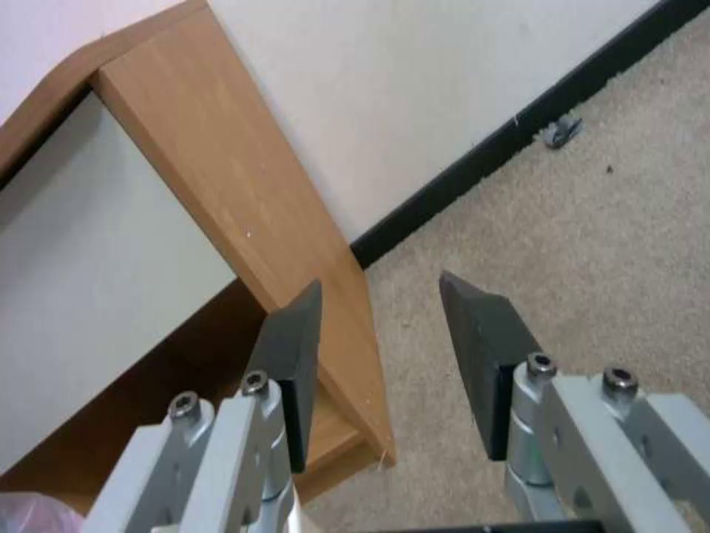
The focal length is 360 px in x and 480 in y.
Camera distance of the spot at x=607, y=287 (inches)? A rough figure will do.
17 in
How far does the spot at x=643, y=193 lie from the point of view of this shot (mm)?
489 mm
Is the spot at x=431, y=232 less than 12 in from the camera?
no
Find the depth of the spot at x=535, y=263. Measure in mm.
522 mm
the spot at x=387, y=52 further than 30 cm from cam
yes
